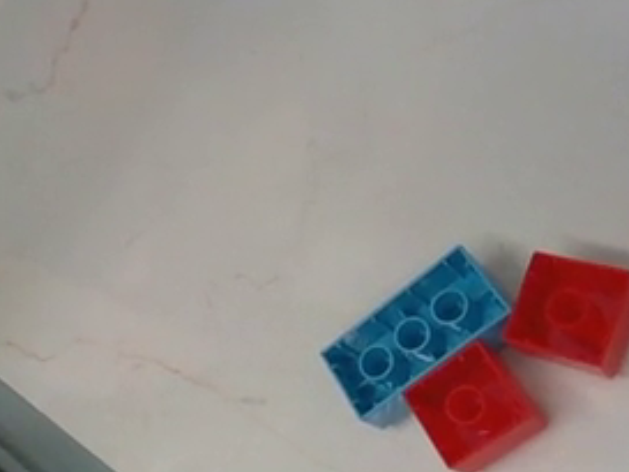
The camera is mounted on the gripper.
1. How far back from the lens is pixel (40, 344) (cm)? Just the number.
44.5
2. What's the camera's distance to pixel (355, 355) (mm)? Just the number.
341
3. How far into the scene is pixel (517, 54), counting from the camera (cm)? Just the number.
37.1
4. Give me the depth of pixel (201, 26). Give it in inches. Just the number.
18.2
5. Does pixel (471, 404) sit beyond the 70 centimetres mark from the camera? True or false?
False.
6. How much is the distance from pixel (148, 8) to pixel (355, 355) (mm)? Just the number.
247
